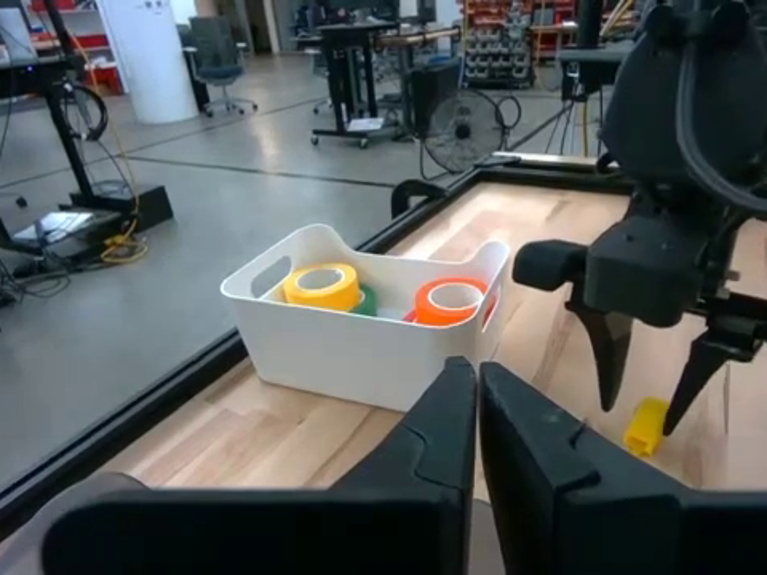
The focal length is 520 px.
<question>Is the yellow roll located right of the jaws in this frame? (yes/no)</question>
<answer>No.</answer>
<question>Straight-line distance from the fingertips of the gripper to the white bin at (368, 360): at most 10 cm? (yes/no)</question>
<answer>No.</answer>
